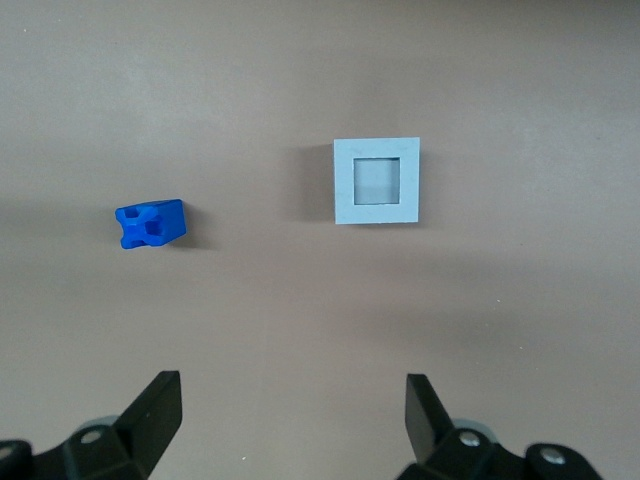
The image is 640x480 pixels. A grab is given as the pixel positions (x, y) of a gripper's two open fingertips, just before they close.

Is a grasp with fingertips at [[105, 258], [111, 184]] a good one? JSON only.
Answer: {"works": false, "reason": "misses"}

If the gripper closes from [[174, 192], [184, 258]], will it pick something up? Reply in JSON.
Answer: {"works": false, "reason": "misses"}

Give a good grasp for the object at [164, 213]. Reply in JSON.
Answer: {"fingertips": [[129, 190], [163, 260]]}

